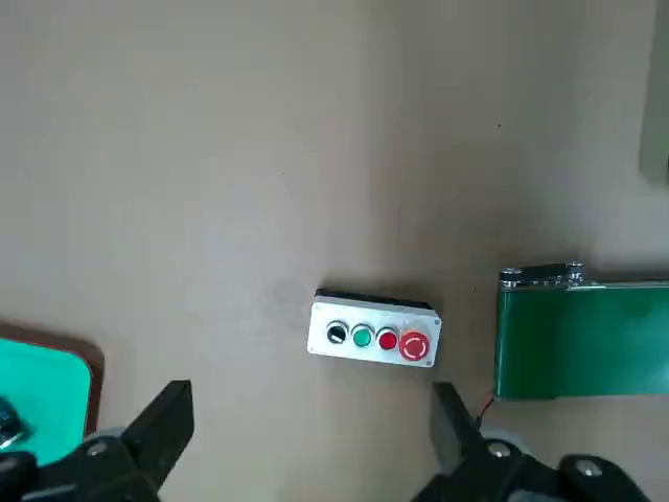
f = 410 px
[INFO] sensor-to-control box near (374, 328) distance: 52.7 cm
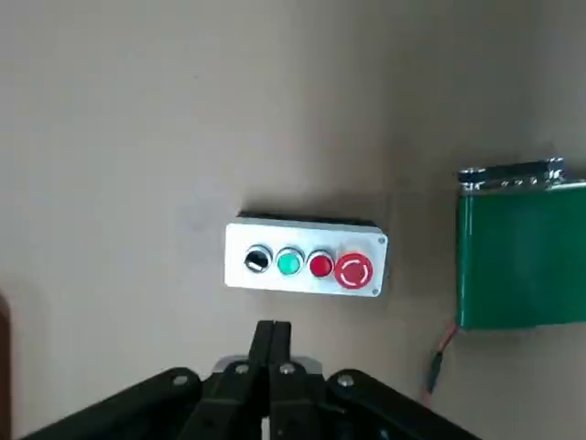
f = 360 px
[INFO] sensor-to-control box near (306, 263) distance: 37.2 cm
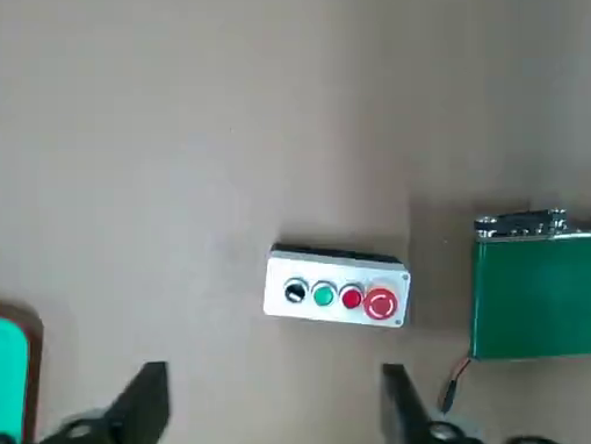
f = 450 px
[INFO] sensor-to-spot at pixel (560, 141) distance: 56.3 cm
